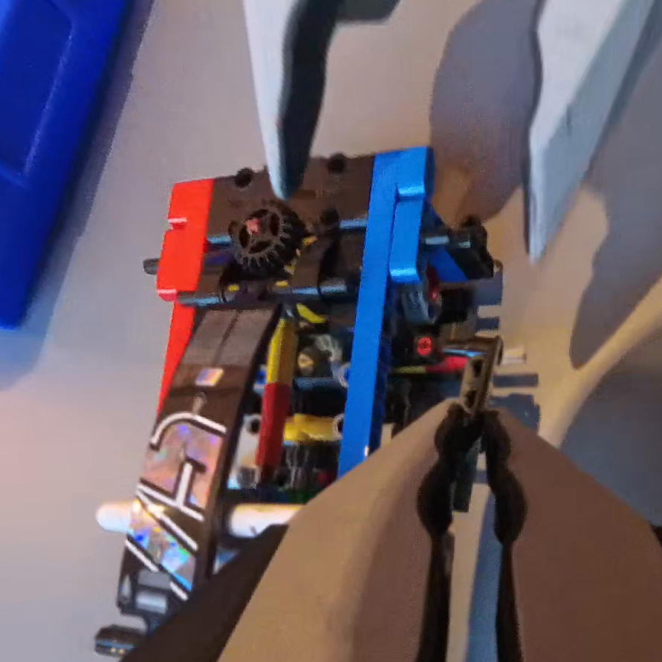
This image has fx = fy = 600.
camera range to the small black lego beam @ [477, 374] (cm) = 15.0
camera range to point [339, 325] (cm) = 17.5
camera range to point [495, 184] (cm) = 22.0
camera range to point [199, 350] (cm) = 17.0
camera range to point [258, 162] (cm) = 28.3
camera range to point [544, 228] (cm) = 13.9
